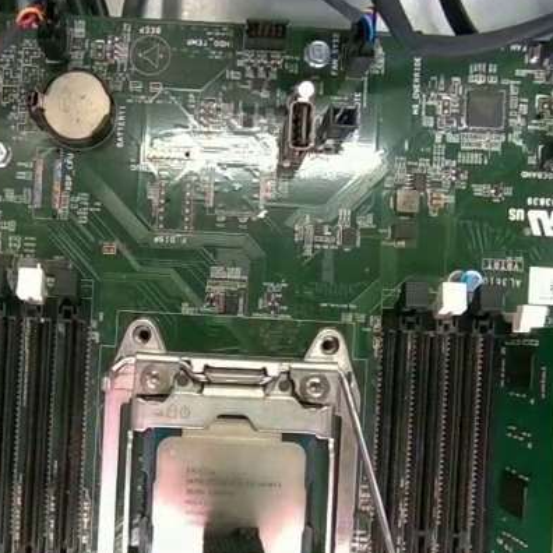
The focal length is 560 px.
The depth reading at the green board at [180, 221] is 6.6 inches.
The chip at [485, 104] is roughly 0.5 inches across.
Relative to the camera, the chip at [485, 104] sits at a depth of 6.6 inches.
